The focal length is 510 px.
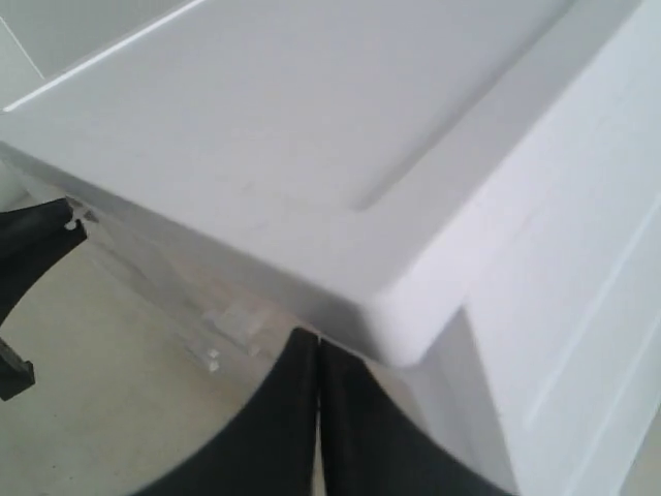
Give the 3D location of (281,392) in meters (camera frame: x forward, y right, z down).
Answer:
(0.086, -0.008, 0.027)

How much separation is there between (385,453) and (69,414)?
0.485 metres

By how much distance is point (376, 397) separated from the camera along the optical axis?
0.279ft

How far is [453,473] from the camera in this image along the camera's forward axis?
63 millimetres

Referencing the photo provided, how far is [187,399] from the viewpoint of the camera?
1.416 feet

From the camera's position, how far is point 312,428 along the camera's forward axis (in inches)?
3.27

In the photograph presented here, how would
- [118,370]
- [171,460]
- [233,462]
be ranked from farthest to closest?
[118,370], [171,460], [233,462]

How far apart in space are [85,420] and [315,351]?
0.436 m

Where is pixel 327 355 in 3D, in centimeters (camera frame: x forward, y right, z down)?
(10.0, 0.0, 2.5)

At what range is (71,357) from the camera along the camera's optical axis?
0.532 meters

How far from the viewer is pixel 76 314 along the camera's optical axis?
59.2 centimetres

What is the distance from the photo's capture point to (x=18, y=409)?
0.493 meters

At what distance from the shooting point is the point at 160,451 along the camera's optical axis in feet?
1.299

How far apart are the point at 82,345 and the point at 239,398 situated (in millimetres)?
224

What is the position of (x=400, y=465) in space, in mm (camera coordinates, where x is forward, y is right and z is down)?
(65, 9, 30)

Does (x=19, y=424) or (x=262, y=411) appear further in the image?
(x=19, y=424)

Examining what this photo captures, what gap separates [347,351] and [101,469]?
39.0 cm

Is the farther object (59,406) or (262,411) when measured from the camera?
(59,406)

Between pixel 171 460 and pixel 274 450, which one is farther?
pixel 171 460

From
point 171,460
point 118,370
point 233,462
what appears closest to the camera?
point 233,462

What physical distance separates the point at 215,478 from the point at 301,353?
4.1cm

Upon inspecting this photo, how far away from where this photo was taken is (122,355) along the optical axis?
0.506 meters

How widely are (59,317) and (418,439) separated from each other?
622 mm
